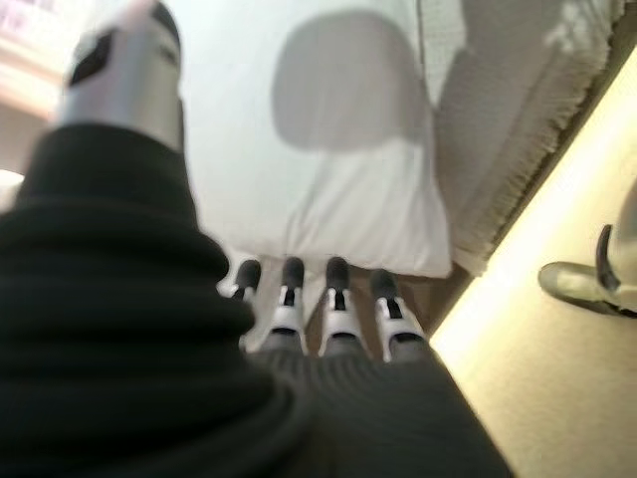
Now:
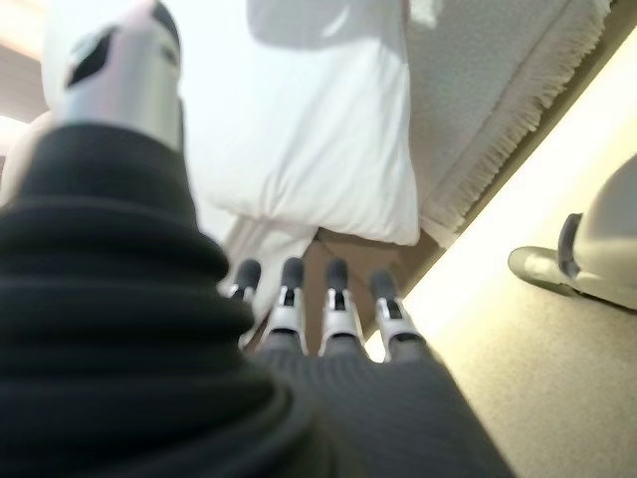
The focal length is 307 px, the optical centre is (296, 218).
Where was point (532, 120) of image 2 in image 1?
[550, 142]
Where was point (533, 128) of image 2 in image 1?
[552, 150]
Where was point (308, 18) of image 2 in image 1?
[322, 62]
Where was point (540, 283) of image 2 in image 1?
[574, 301]
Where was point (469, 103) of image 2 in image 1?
[486, 129]
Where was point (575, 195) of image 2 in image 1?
[598, 208]
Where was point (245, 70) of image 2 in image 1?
[262, 114]
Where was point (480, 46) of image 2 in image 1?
[491, 75]
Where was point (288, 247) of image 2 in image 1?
[313, 285]
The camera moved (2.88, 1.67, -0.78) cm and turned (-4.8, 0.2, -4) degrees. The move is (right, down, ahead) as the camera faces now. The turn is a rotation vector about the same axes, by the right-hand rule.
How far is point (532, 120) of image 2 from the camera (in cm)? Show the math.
Match in image 1: (550, 142)
Lens distortion: too large to triangulate
Estimated depth: about 42.0 cm
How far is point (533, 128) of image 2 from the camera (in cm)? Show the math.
Match in image 1: (552, 150)
Lens distortion: too large to triangulate
Estimated depth: about 43.3 cm
